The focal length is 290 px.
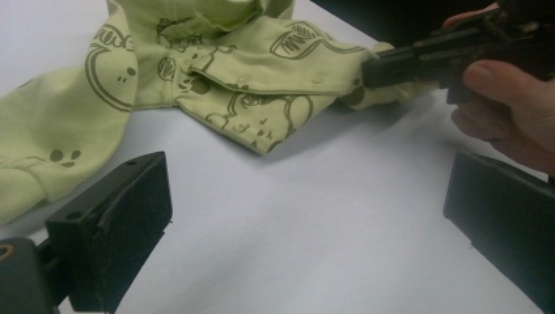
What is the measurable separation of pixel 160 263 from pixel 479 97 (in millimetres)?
273

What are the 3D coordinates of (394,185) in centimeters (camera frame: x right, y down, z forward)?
(9.3, 2.2, 22.5)

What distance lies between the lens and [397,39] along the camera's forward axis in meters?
0.498

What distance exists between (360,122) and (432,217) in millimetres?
108

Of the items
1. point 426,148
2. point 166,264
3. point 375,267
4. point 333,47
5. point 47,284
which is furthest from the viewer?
point 426,148

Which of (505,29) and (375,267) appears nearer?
(375,267)

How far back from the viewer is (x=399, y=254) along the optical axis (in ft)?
0.589

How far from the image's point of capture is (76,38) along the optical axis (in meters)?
0.242

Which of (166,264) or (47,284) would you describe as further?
(166,264)

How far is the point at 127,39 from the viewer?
17.5 cm

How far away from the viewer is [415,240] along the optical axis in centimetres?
19.2

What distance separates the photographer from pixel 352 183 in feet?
0.699

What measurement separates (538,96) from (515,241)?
0.195 metres

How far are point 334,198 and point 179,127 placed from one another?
0.120 meters

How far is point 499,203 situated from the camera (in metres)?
0.077

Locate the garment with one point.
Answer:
(250, 85)

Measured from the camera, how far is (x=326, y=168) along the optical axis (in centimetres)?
21.7

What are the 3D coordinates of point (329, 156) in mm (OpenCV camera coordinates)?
(41, -1, 227)
